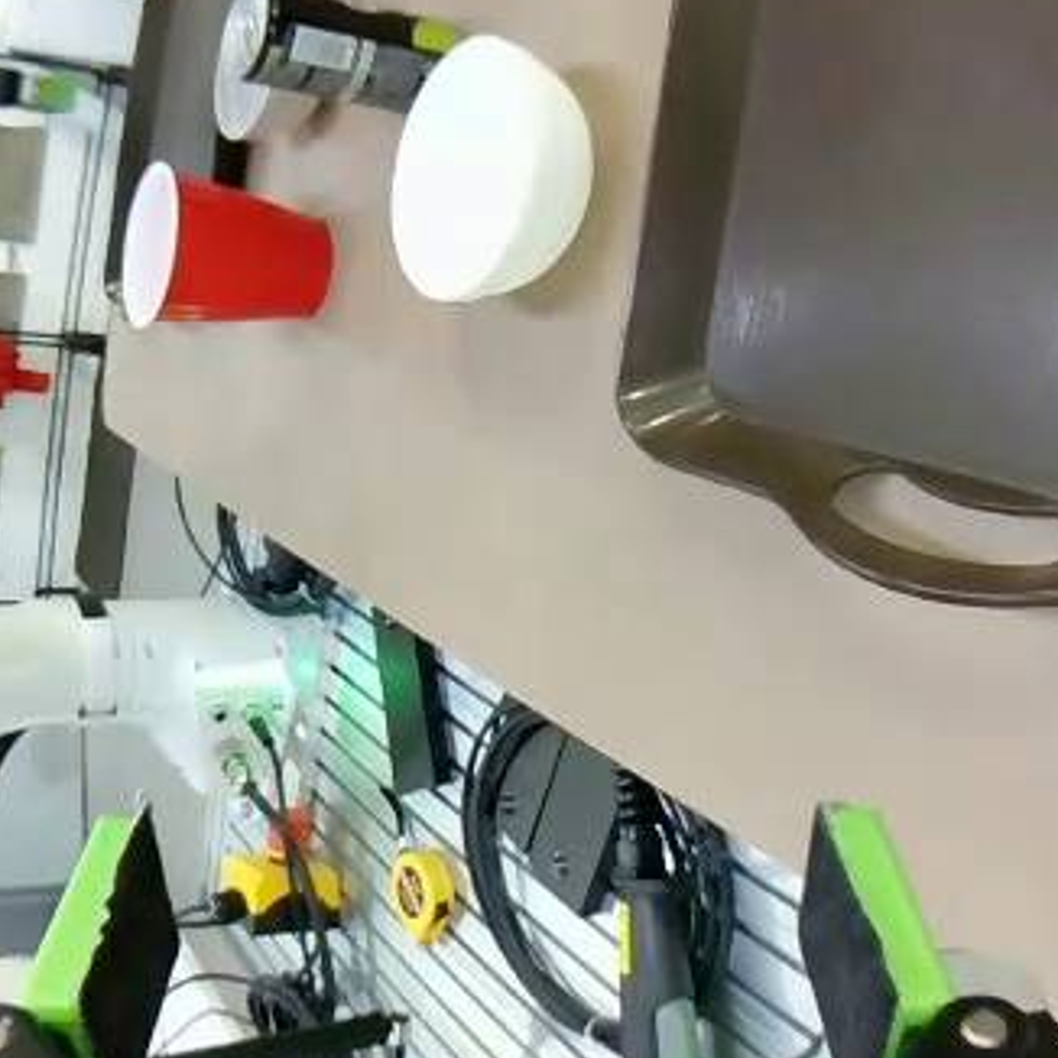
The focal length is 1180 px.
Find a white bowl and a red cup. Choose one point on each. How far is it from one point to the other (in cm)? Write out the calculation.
White bowl: at (494, 154), depth ≈ 46.0 cm
Red cup: at (212, 251), depth ≈ 64.9 cm
Difference in the image plane ≈ 15.4 cm
Depth difference = 64.9 − 46.0 = 18.9 cm
Distance = √(difference in the image plane² + depth difference²) = √(15.4² + 18.9²) = 24.4 cm
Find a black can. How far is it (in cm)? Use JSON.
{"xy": [300, 40], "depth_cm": 52.6}
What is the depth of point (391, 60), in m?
0.552
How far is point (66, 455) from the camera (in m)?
4.275
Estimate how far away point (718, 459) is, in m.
0.387
